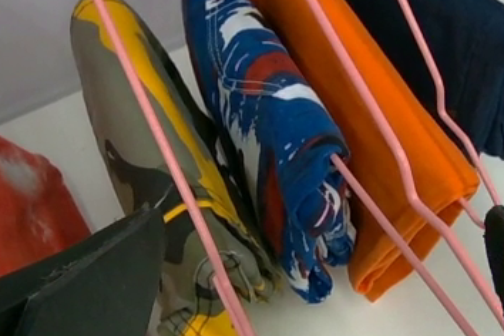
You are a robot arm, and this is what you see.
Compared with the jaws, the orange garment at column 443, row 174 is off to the right.
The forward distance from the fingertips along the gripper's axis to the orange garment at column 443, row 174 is 12.4 centimetres.
